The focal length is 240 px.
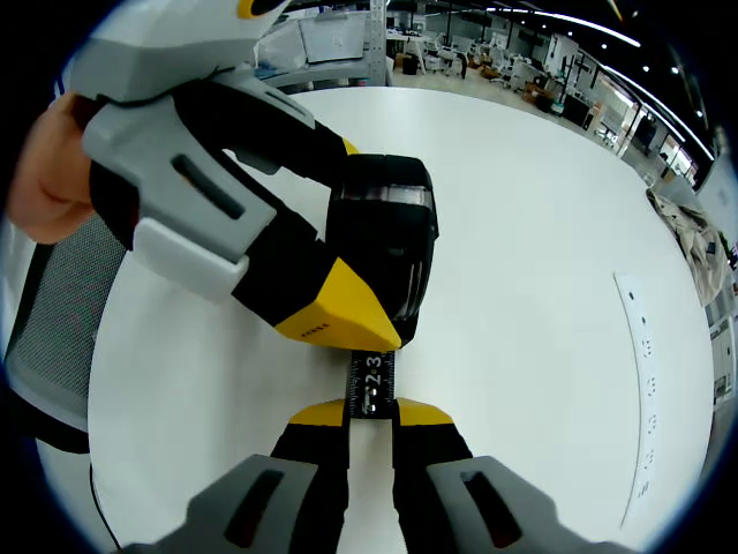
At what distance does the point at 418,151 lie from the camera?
24.3cm

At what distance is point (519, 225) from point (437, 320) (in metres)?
0.128

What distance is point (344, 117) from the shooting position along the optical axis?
296 millimetres

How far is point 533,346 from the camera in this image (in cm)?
13.9

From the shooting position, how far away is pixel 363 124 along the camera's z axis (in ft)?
0.924

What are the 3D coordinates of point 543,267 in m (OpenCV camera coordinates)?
(0.144, -0.015, 0.170)

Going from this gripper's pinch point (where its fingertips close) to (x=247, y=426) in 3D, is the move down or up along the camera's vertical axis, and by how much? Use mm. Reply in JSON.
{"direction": "down", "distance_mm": 24}

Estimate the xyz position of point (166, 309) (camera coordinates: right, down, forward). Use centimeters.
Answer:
(-17.6, 2.1, 15.2)

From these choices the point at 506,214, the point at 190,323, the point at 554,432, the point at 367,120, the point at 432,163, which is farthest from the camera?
the point at 367,120

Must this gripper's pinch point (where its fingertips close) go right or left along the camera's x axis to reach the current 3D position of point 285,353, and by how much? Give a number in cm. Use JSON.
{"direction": "left", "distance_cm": 5.8}

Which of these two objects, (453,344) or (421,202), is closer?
(421,202)

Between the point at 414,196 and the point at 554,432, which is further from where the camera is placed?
the point at 554,432

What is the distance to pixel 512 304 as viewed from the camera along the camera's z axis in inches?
6.07

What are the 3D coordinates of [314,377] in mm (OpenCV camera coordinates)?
(-34, 54, 133)

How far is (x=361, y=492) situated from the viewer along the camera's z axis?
3.94 inches

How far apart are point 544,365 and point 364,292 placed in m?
0.141

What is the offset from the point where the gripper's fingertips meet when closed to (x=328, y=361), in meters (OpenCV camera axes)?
(-0.031, -0.017, 0.012)

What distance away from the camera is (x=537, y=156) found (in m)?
0.264

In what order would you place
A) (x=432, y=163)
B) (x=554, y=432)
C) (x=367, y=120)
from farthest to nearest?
(x=367, y=120) → (x=432, y=163) → (x=554, y=432)

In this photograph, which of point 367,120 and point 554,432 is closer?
point 554,432

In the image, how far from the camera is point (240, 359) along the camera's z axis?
137 millimetres

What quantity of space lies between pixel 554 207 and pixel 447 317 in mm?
197

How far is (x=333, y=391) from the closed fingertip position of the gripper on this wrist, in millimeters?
27

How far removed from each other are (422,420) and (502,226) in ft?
0.578

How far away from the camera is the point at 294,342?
5.65 inches

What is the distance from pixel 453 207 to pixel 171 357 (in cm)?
26.5

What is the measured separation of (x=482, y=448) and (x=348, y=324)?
4.57 inches
